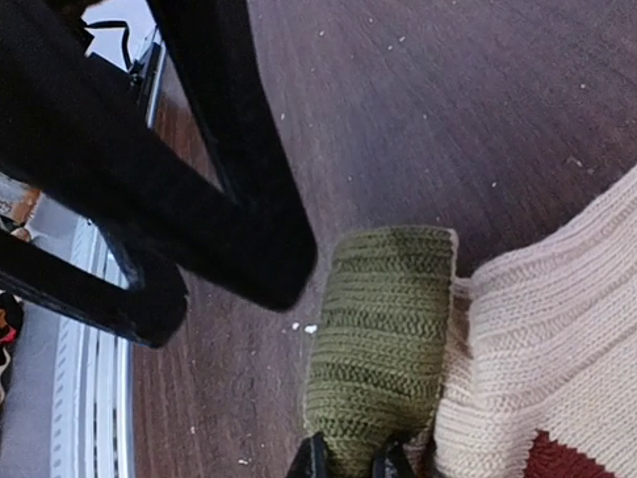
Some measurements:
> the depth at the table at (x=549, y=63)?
around 10.6 cm
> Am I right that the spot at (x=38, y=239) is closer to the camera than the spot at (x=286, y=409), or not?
no
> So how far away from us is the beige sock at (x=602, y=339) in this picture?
around 7.2 cm
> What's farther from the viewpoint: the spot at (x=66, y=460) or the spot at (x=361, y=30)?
the spot at (x=66, y=460)
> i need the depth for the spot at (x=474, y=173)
around 11.3 cm
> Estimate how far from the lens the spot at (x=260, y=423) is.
around 13.4 cm
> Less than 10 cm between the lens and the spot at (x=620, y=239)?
yes
